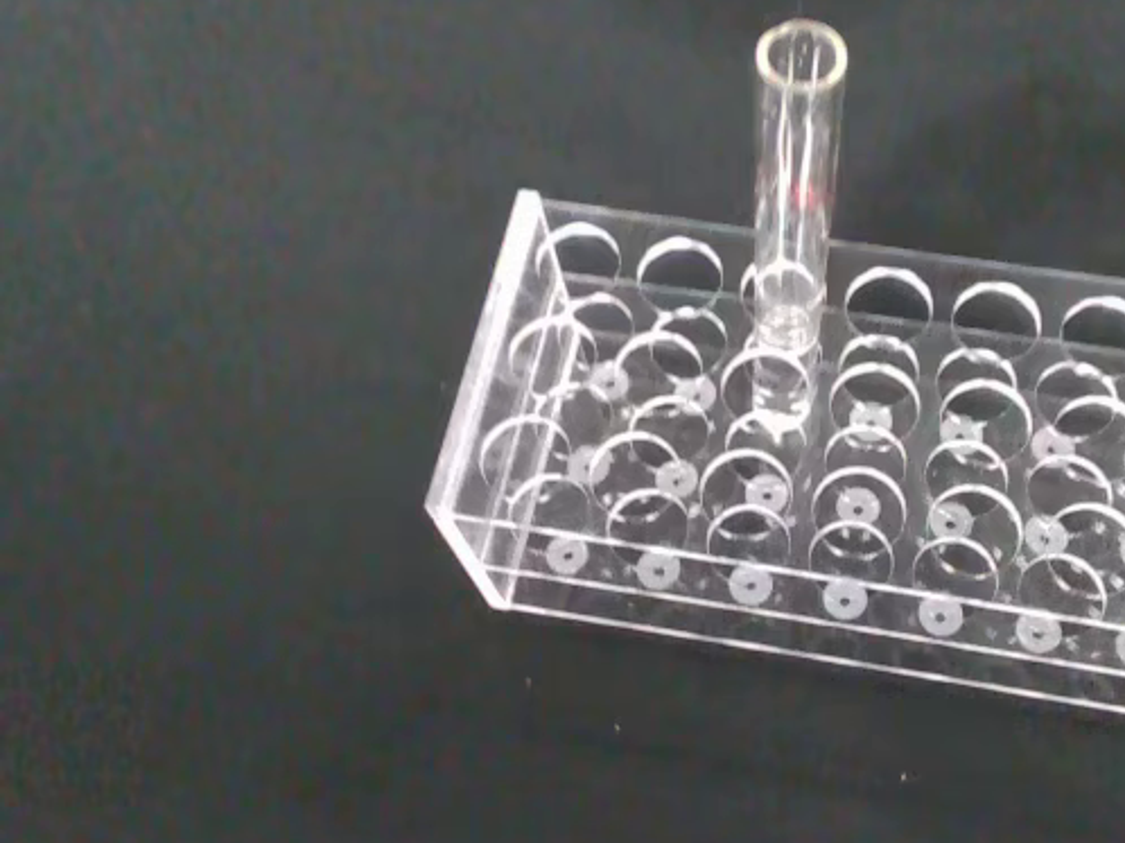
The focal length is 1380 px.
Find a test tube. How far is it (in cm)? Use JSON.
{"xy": [800, 53], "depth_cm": 24.4}
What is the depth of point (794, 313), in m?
0.31
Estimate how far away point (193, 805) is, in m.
0.33
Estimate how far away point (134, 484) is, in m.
0.37
